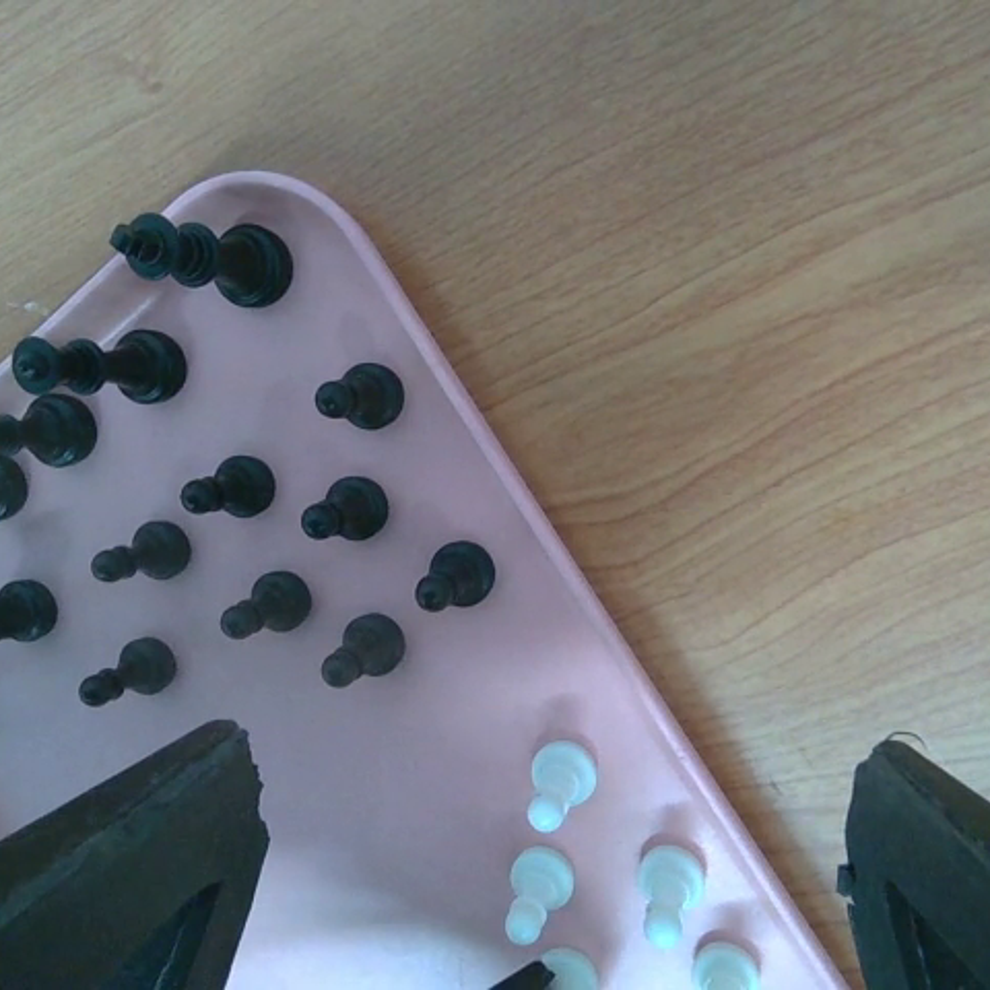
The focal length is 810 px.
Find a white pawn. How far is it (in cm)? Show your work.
Position in the image: (539, 875)
Edge pixels: (536, 937), (544, 848)
Size in pixels = sqrt((544 - 536)**2 + (937 - 848)**2) = 89 px
Real size ~ 2.0 cm
Distance = focal length * real size / size in pixels = 810 * 2.0 / 89 = 18.2 cm
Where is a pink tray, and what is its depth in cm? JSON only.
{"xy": [397, 793], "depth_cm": 21.0}
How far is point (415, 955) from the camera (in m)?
0.216
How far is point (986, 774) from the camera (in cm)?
17.5
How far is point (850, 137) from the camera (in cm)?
16.3
